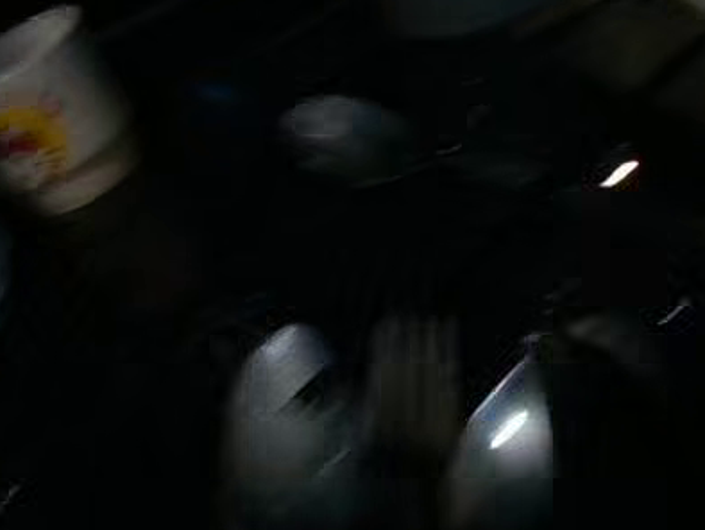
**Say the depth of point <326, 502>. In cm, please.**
approx. 19.3 centimeters

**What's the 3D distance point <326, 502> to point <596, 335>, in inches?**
approx. 3.4 inches

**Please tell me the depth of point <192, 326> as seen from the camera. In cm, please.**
approx. 27.5 centimeters

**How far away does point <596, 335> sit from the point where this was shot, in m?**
approx. 0.204 meters

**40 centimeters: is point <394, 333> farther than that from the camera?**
no

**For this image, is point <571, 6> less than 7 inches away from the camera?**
no

